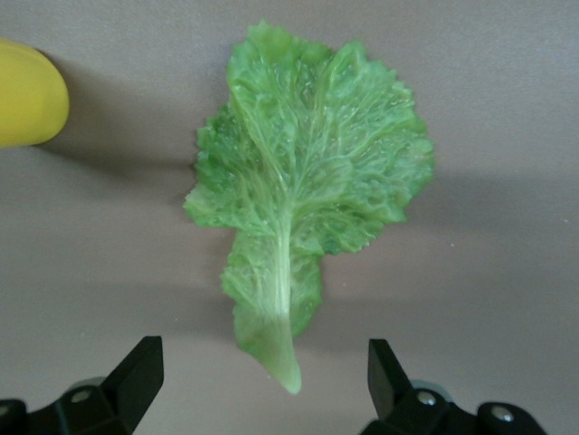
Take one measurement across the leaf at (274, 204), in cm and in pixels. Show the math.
Actual size ≈ 13.9 cm
Edge pixels: (222, 289), (367, 57)
Apparent size = √((367 − 222)² + (289 − 57)²) = 274 px
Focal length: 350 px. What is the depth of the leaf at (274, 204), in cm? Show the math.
Distance = focal length × actual size / apparent size = 350 × 13.9 / 274 = 17.8 cm
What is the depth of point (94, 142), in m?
0.183
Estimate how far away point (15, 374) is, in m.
0.227
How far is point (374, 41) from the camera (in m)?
0.168
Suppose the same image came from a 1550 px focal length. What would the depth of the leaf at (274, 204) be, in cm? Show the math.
Distance = focal length × actual size / apparent size = 1550 × 13.9 / 274 = 78.6 cm
